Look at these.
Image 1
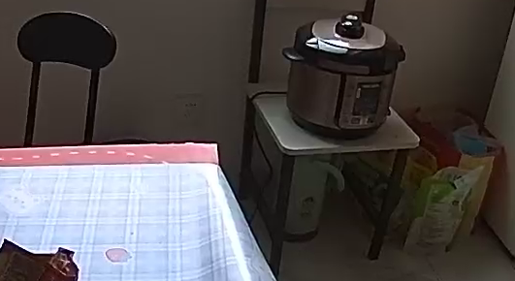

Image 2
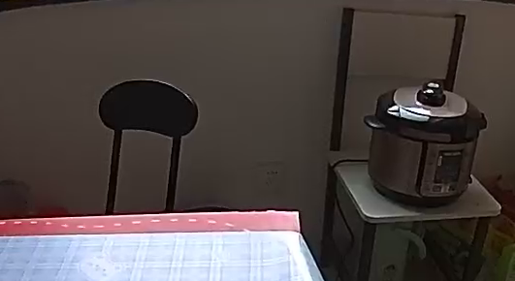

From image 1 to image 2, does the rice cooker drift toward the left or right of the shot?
Right
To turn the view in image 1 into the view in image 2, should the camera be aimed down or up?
Up
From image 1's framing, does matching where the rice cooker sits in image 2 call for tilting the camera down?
No
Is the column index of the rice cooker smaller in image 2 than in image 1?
No
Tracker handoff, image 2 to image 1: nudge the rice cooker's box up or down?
Up
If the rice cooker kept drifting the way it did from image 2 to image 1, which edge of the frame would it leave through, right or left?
Left
